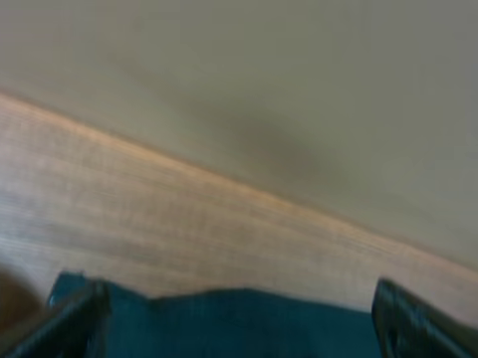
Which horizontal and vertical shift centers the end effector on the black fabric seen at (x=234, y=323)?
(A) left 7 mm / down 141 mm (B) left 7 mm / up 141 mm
A
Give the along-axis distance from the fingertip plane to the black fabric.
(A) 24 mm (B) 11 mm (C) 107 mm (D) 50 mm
C
